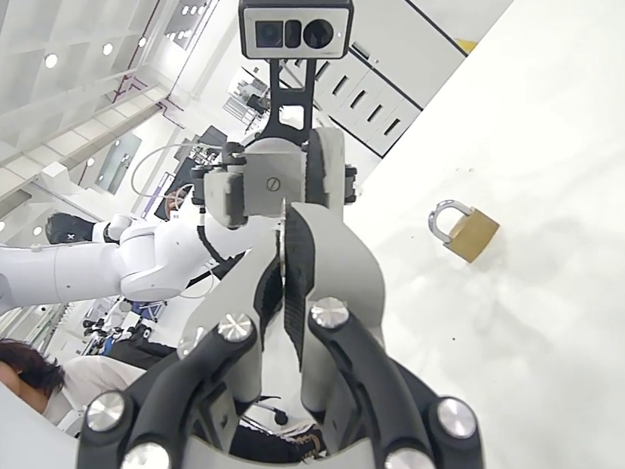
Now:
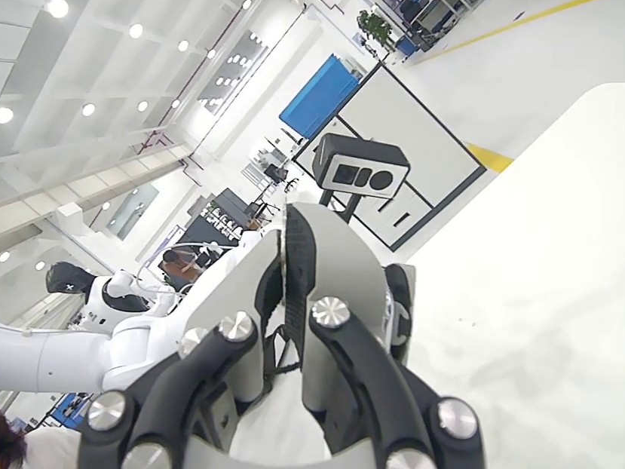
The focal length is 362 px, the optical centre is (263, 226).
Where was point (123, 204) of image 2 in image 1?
[107, 158]
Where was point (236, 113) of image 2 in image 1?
[208, 44]
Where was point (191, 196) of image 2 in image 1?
[176, 140]
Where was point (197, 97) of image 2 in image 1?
[164, 31]
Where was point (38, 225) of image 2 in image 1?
[25, 189]
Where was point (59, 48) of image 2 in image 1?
out of view
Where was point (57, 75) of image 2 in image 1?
[11, 27]
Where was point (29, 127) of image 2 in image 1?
out of view
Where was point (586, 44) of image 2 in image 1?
out of view
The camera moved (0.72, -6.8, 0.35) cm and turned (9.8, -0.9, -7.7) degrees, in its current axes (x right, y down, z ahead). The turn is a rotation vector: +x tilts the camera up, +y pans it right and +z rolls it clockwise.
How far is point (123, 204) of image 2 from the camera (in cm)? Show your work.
In image 1: (107, 158)
Lens distortion: small
Without the rotation = (107, 158) rotated by (-9.8, 0.9, 7.7) degrees = (123, 202)
Parallax in y = 202 - 204 = -2 px, too small to triangulate
Estimated depth ≈ 618.3 cm
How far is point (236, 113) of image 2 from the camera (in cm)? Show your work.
In image 1: (208, 44)
Lens distortion: small
Without the rotation = (208, 44) rotated by (-9.8, 0.9, 7.7) degrees = (236, 111)
Parallax in y = 111 - 113 = -2 px, too small to triangulate
Estimated depth ≈ 619.8 cm
